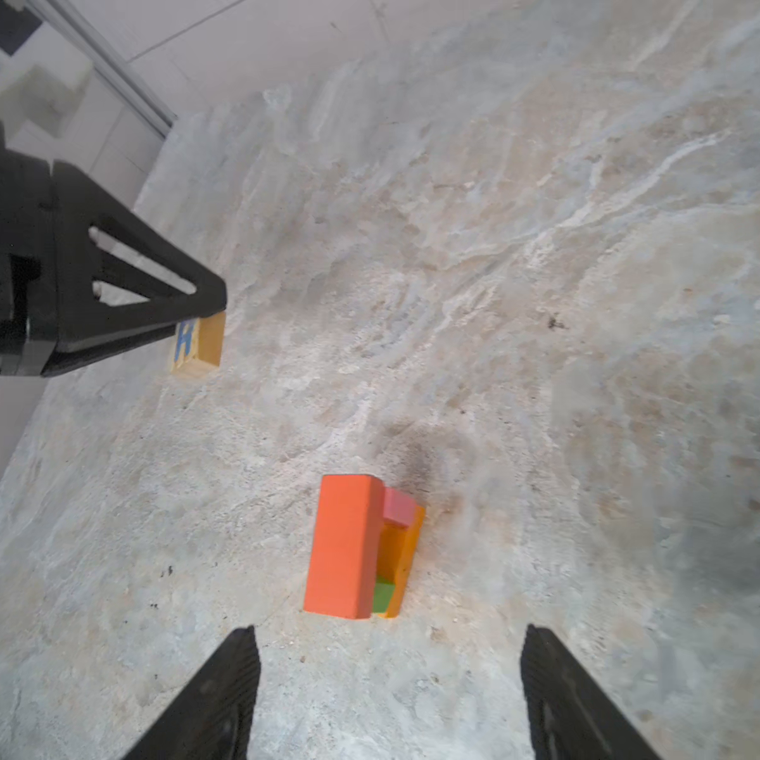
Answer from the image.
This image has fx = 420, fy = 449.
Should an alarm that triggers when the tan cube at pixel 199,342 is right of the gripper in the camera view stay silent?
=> Yes
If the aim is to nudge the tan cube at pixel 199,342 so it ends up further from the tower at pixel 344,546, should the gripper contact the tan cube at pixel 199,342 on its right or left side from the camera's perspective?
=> Right
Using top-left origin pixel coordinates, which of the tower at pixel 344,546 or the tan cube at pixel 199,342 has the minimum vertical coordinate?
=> The tan cube
